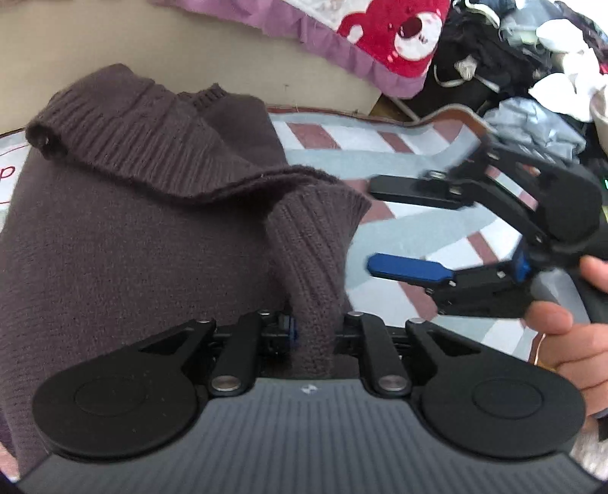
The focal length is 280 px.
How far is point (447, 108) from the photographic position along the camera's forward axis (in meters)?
0.571

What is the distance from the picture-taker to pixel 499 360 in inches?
2.41

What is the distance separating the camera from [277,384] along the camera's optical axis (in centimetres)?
6.2

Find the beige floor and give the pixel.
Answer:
(113, 34)

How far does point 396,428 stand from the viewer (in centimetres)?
4.6

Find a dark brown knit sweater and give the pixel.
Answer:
(125, 243)

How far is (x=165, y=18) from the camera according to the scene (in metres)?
0.261

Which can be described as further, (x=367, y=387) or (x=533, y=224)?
(x=533, y=224)

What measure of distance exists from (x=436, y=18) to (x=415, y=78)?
0.480 feet

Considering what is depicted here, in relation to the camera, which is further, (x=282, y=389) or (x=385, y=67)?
(x=385, y=67)

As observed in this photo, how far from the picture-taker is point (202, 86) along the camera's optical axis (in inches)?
15.39

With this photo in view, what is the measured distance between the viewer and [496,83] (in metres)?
0.481

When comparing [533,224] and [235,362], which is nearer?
[235,362]

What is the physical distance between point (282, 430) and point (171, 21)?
0.448m

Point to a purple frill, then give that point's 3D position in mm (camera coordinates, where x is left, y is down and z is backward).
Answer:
(345, 57), at (-67, -319, -411)

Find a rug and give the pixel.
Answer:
[399,160]

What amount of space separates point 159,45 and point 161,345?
1.367ft

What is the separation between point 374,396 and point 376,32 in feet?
1.741

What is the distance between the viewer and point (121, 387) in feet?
0.169

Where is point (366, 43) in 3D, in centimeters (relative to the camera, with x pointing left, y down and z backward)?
(-10.4, -34.8, -39.9)

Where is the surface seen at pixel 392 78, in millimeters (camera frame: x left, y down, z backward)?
(-170, -321, -473)
